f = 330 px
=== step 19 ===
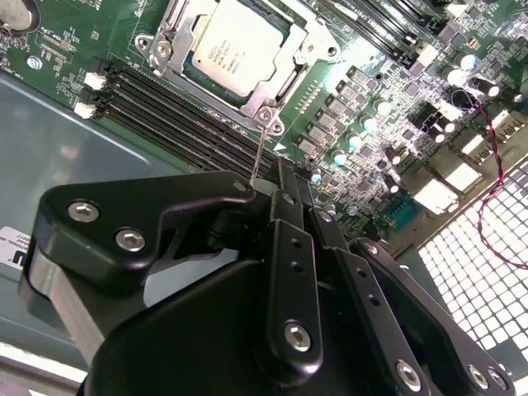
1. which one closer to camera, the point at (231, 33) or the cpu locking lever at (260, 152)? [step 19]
Of the two, the point at (231, 33) and the cpu locking lever at (260, 152), the one nearest the camera is the point at (231, 33).
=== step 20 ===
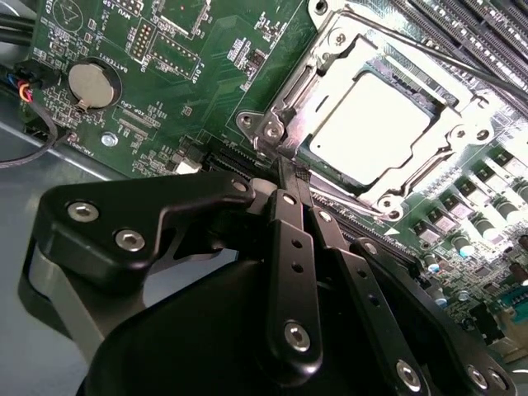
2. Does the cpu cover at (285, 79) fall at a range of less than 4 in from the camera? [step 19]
no
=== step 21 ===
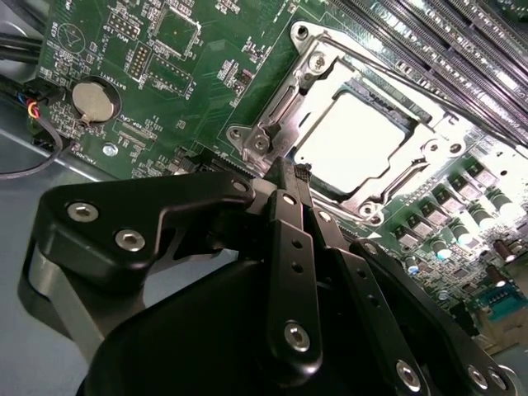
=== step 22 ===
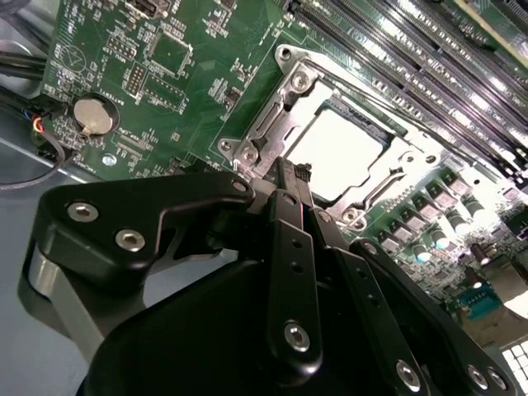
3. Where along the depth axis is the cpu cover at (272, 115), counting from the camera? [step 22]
Seen from the camera, the cpu cover at (272, 115) lies at a depth of 6.3 in.
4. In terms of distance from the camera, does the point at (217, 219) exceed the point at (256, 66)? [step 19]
no
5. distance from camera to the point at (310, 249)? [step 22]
Seen from the camera, the point at (310, 249) lies at a depth of 3.7 in.
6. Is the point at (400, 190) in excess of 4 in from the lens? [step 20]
yes
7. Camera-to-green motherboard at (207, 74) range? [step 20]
The scene depth at the green motherboard at (207, 74) is 5.6 in.
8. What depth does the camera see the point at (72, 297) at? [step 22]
Measured from the camera, the point at (72, 297) is 2.6 in away.
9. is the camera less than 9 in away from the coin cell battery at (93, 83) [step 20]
yes
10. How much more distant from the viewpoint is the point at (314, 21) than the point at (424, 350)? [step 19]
Along the optical axis, the point at (314, 21) lies beyond the point at (424, 350) by 3.5 in.
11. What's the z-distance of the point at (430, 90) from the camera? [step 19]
The camera sees the point at (430, 90) at a depth of 7.7 in.
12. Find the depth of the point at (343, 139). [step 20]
The depth of the point at (343, 139) is 5.8 in.
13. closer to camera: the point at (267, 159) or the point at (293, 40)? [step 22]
Looking at the point at (267, 159) and the point at (293, 40), what sits nearer the lens is the point at (293, 40).
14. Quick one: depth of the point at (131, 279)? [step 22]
The z-distance from the camera to the point at (131, 279) is 2.7 in.
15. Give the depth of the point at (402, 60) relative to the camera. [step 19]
Relative to the camera, the point at (402, 60) sits at a depth of 6.9 in.
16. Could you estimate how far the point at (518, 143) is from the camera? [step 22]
The estimated depth of the point at (518, 143) from the camera is 6.3 in.
